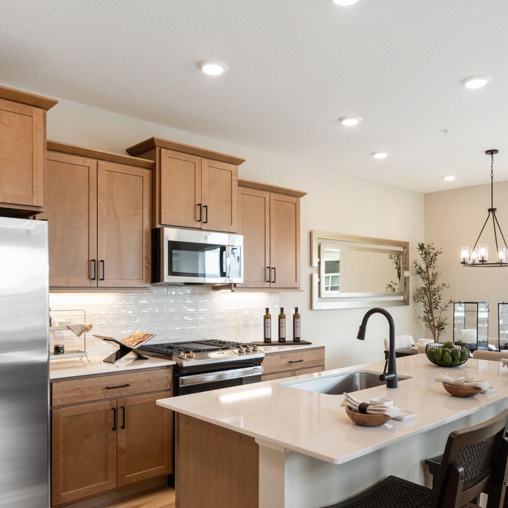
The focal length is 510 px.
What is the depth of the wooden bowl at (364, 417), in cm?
185.8
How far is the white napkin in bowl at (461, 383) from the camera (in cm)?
243.9
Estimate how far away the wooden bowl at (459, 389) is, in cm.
236.9
